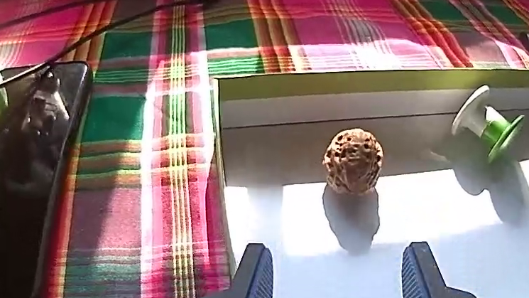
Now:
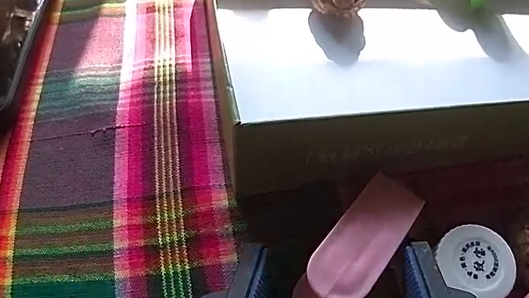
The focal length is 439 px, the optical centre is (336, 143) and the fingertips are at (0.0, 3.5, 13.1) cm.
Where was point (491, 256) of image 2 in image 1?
out of view
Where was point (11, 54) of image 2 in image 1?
[32, 232]
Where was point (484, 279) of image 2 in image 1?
out of view
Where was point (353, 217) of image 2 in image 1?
out of view
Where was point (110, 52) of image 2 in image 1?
[128, 232]
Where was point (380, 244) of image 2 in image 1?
out of view
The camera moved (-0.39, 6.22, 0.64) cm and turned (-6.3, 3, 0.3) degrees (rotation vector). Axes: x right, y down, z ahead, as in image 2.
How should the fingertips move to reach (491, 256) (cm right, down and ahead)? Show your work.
Match in image 1: out of view, so can't triangulate
Estimated depth ≈ 12.3 cm
Right of the camera ≈ 4.7 cm
Down from the camera ≈ 3.4 cm
Offset = (right, down, depth) − fingertips = (4.7, 3.4, 12.3) − (0.0, 3.5, 13.1) = (4.7, -0.1, -0.8) cm
Between the fingers? maybe
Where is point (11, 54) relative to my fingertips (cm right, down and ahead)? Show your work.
Match in image 1: (32, 232)
Lens distortion: too large to triangulate
Estimated depth ≈ 15.0 cm
Right of the camera ≈ -14.2 cm
Down from the camera ≈ -3.9 cm
Offset = (right, down, depth) − fingertips = (-14.2, -3.9, 15.0) − (0.0, 3.5, 13.1) = (-14.2, -7.4, 1.9) cm
Between the fingers? no
